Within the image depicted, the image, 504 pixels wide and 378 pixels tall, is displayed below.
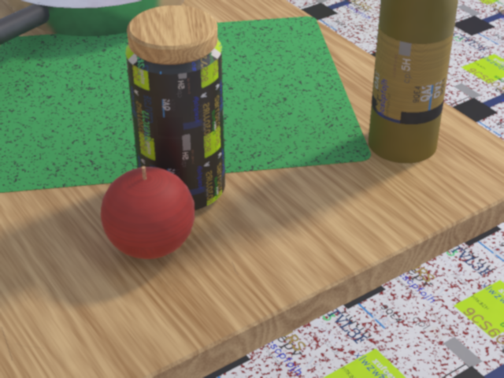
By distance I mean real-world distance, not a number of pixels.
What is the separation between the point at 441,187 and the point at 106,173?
0.912 feet

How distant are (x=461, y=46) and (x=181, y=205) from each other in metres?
2.038

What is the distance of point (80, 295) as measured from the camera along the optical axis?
0.662 meters

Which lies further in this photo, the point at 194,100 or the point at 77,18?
the point at 77,18

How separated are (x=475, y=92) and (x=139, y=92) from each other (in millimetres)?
1835

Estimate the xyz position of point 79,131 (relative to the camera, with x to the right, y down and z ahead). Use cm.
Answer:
(-15.4, -5.1, 82.2)

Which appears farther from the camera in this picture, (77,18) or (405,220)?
(77,18)

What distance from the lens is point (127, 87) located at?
2.887ft

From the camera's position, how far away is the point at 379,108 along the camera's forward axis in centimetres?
76.6

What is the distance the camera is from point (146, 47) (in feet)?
2.109

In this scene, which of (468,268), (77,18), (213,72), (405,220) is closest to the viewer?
(213,72)

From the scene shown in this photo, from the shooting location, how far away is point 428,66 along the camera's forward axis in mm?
727

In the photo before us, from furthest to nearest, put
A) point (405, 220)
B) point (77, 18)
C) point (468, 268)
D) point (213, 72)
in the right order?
point (468, 268) > point (77, 18) > point (405, 220) > point (213, 72)

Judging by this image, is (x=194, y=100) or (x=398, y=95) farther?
(x=398, y=95)

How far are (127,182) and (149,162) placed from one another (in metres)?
0.045

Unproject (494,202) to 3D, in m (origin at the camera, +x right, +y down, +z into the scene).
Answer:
(0.196, 0.011, 0.743)

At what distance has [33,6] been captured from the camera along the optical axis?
913 mm

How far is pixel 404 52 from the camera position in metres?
0.721

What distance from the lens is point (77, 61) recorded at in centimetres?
92.0

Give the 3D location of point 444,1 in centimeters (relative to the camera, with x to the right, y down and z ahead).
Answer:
(14.6, -14.2, 69.9)

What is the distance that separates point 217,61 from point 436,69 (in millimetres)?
183

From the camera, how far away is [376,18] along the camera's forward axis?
2.691 m

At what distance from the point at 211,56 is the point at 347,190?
17.2cm
